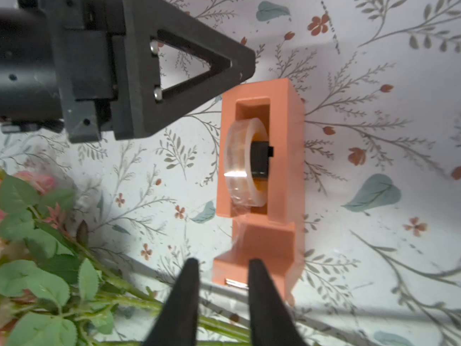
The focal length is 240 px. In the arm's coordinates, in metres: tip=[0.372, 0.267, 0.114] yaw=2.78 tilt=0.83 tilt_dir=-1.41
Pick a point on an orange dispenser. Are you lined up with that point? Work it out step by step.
Orange dispenser: at (267, 233)
Where the gripper would land, going straight down: (274, 246)
Gap right in the picture ~ -0.004 m
Gap up in the picture ~ 0.007 m
Picture right, in the arm's axes = (cos(yaw), sin(yaw)) = (cos(2.78), sin(2.78)) = (-0.935, 0.354)
Picture up, in the arm's axes = (-sin(yaw), cos(yaw)) = (-0.354, -0.935)
Move = gap right * picture right + gap up * picture up = -0.004 * (-0.935, 0.354) + 0.007 * (-0.354, -0.935) = (0.001, -0.008) m
Target = tip + move = (0.372, 0.267) + (0.001, -0.008) = (0.373, 0.259) m
Length of the move = sqrt(0.001**2 + (-0.008)**2) = 0.008 m
Lined up (within 0.02 m)? 0.008 < 0.02, so yes
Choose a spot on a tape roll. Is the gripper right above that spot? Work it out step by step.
Tape roll: at (246, 130)
Where the gripper would land, going straight down: (274, 246)
Gap right in the picture ~ -0.002 m
Gap up in the picture ~ 0.061 m
Picture right, in the arm's axes = (cos(yaw), sin(yaw)) = (cos(2.78), sin(2.78)) = (-0.935, 0.354)
Picture up, in the arm's axes = (-sin(yaw), cos(yaw)) = (-0.354, -0.935)
Move = gap right * picture right + gap up * picture up = -0.002 * (-0.935, 0.354) + 0.061 * (-0.354, -0.935) = (-0.020, -0.058) m
Target = tip + move = (0.372, 0.267) + (-0.020, -0.058) = (0.352, 0.209) m
Length of the move = sqrt((-0.020)**2 + (-0.058)**2) = 0.061 m
Lined up (within 0.02 m)? 0.061 >= 0.02, so no
